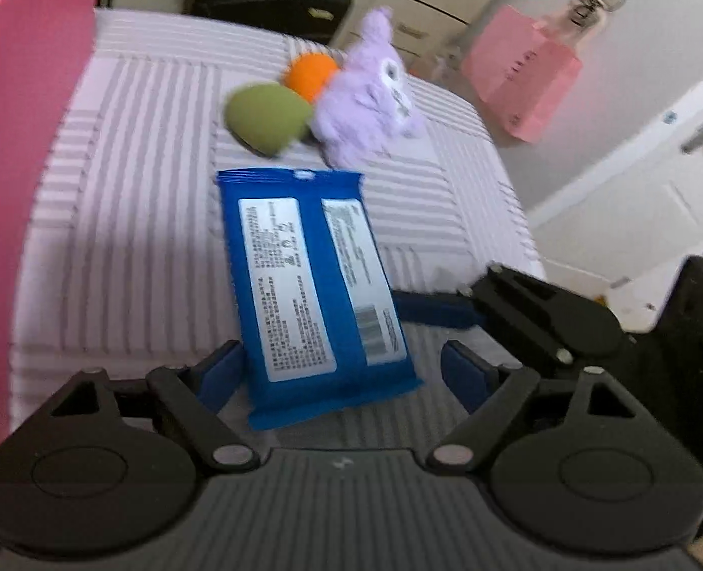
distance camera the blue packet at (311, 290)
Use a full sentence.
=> Seen from the camera, the blue packet at (311, 290) lies at a depth of 16.6 centimetres.
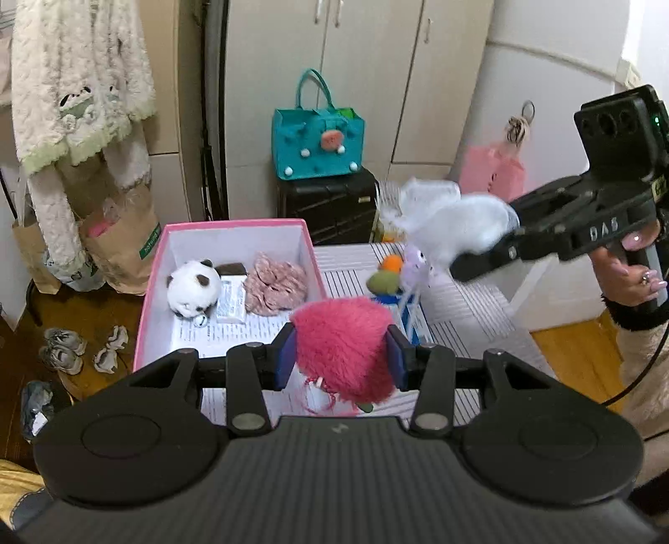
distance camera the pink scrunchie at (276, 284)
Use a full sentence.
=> Seen from the camera, the pink scrunchie at (276, 284) lies at a depth of 42.3 centimetres.
